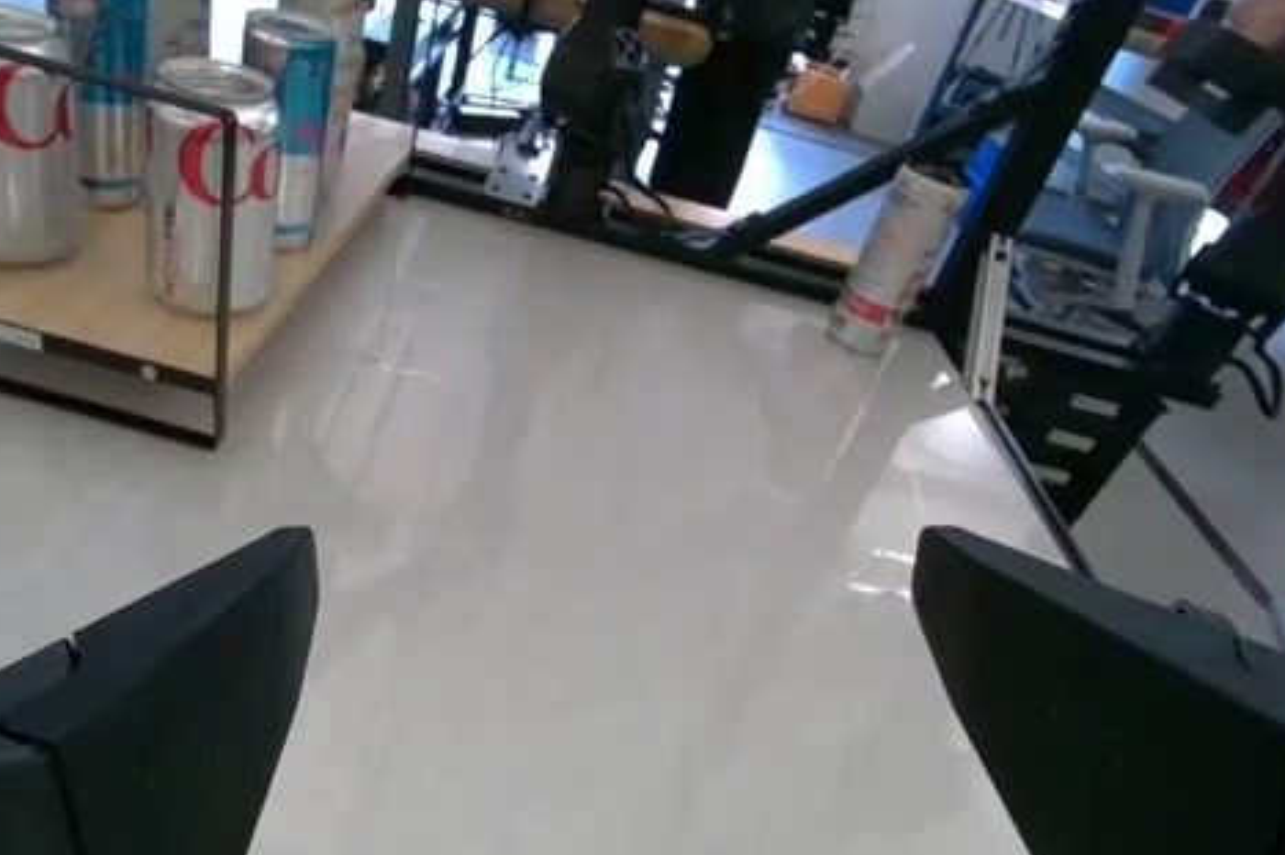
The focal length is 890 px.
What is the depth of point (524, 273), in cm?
76.6
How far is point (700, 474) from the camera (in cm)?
58.3
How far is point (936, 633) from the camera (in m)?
0.10
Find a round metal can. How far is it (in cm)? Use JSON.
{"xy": [287, 45], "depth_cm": 49.6}
